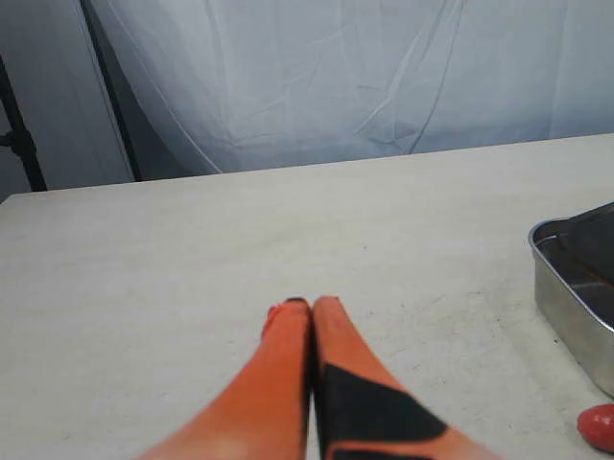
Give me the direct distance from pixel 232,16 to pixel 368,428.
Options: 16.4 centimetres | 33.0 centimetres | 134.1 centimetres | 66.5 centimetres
66.5 centimetres
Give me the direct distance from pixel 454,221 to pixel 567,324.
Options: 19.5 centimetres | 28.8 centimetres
19.5 centimetres
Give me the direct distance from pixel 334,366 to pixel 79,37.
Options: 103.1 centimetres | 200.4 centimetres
103.1 centimetres
